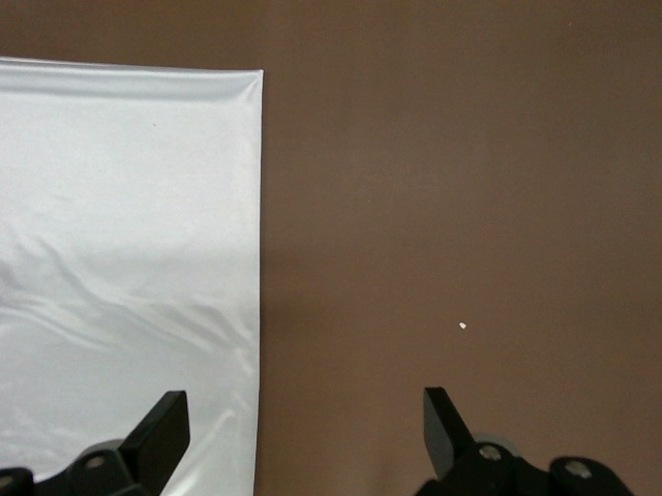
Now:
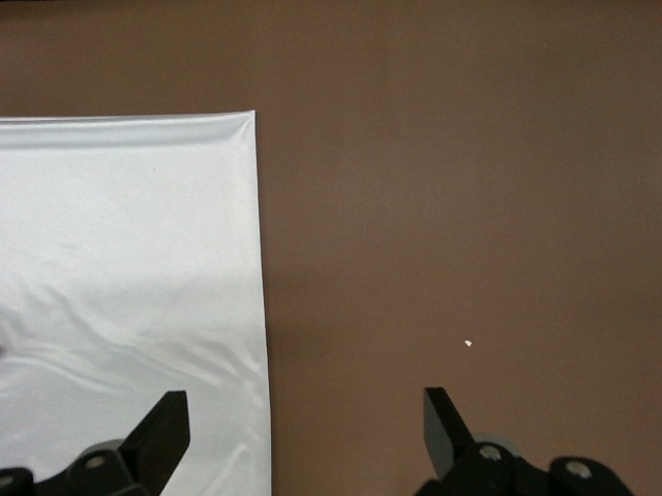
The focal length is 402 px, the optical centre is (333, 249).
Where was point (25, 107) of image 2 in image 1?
[19, 47]
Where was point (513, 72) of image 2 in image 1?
[535, 51]
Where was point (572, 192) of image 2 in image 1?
[582, 181]
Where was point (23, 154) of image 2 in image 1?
[16, 98]
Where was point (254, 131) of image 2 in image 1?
[261, 92]
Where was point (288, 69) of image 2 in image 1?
[300, 29]
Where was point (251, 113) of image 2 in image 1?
[259, 72]
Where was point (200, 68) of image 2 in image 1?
[208, 20]
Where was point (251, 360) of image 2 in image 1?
[243, 327]
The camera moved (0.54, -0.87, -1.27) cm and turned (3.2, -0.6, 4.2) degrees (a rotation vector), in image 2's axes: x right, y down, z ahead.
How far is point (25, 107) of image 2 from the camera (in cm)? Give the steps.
Match in image 1: (19, 47)
Lens distortion: small
With the camera's turn undone = (19, 47) rotated by (-3.2, 0.6, -4.2) degrees = (21, 98)
Parallax in y = 98 − 107 = -9 px, too small to triangulate
Estimated depth ≈ 56.9 cm
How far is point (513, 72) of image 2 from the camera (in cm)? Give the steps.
Match in image 1: (535, 51)
Lens distortion: small
With the camera's turn undone = (535, 51) rotated by (-3.2, 0.6, -4.2) degrees = (521, 63)
Parallax in y = 63 − 72 = -9 px, too small to triangulate
Estimated depth ≈ 58.8 cm
